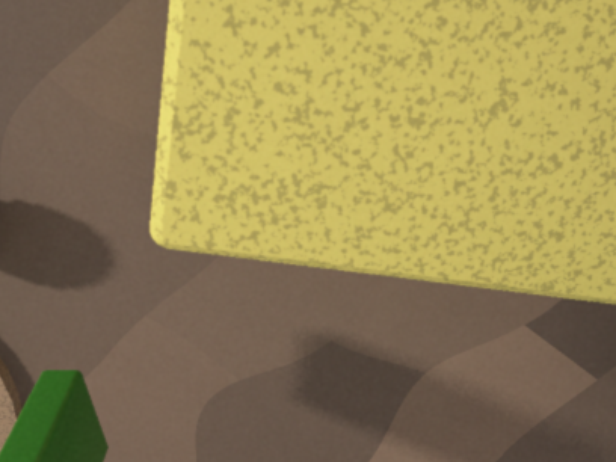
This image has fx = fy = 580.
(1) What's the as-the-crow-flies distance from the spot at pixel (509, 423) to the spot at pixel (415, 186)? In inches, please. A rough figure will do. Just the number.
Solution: 4
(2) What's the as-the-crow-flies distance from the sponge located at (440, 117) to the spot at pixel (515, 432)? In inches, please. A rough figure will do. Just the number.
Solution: 5
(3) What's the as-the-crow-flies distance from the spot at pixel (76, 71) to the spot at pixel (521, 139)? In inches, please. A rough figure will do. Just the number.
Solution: 3
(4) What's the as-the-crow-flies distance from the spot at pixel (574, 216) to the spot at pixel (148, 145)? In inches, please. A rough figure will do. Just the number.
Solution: 3
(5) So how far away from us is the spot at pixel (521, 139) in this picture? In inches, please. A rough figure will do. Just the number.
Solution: 3
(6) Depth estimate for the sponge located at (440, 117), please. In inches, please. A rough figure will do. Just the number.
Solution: 3
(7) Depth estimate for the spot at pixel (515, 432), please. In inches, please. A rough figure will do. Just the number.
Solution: 7
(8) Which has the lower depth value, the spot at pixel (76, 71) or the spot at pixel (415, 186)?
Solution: spot at pixel (415, 186)
